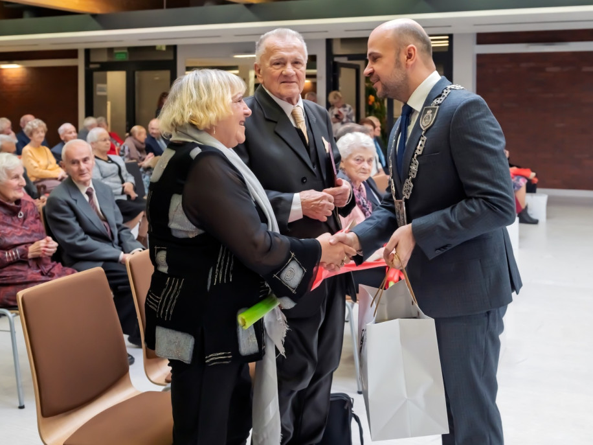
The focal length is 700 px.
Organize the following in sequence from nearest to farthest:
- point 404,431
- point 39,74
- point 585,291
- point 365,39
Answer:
point 404,431 → point 585,291 → point 365,39 → point 39,74

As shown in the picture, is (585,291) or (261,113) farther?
(585,291)

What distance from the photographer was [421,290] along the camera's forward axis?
88.8 inches

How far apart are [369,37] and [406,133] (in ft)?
1.12

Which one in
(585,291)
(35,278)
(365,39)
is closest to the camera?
(35,278)

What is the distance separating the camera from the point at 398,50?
2240mm

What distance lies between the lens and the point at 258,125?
2.65 metres

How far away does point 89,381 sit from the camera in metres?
2.57

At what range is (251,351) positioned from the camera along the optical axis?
2072 mm

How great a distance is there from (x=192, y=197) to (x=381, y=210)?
34.5 inches

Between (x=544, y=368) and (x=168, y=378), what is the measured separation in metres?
2.48

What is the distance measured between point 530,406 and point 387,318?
1.98 meters

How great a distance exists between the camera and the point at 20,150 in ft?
41.7

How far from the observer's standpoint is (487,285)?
2.16 metres

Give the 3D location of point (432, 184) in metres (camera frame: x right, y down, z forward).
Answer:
(0.42, -0.12, 2.18)

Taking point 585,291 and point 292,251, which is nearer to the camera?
point 292,251

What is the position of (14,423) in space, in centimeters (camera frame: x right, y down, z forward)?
(-143, 102, 358)

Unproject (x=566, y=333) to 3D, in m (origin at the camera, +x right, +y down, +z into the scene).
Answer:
(1.96, 0.80, 5.06)

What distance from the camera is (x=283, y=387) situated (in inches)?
105

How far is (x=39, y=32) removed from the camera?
42.8 ft

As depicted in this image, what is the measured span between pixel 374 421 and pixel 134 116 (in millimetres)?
13708

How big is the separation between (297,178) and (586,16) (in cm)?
845
